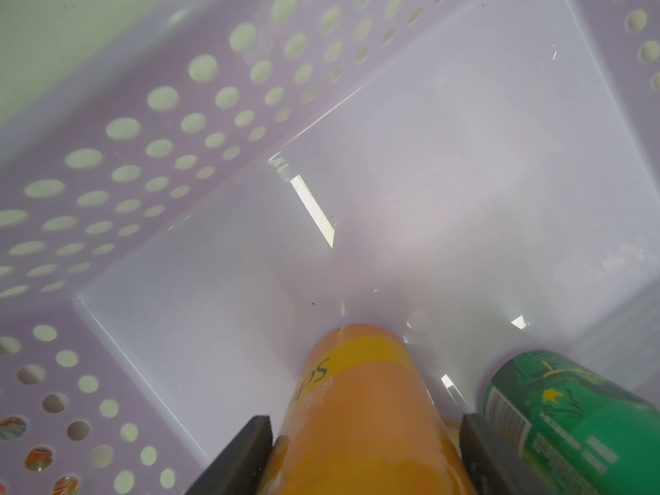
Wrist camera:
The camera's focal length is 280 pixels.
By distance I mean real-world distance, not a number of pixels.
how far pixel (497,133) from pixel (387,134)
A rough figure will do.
6 cm.

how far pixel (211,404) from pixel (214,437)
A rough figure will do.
2 cm.

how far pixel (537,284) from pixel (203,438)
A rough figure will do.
22 cm.

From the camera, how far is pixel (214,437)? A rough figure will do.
17 cm.

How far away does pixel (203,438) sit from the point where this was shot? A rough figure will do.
17 cm.

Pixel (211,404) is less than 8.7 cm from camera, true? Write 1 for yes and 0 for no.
0

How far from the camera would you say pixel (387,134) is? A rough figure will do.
16 cm.

